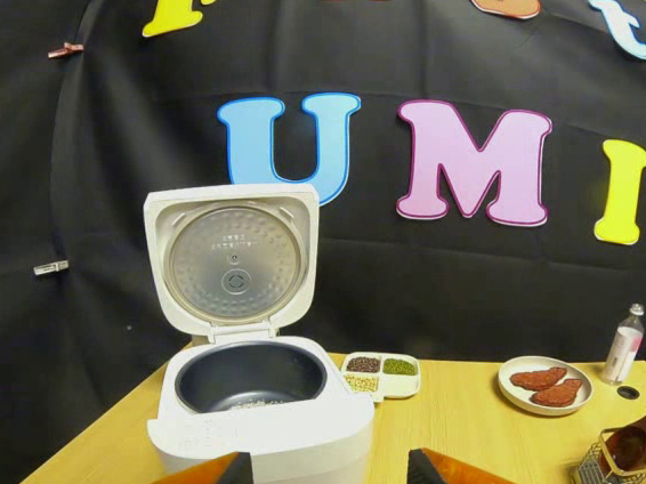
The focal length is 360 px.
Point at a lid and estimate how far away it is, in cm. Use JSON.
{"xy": [227, 232], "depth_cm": 47.7}
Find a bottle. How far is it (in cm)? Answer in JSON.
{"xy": [628, 331], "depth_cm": 55.6}
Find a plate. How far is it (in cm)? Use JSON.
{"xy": [527, 363], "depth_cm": 70.2}
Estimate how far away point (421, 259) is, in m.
0.782
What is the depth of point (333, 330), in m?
0.865
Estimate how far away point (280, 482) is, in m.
0.304
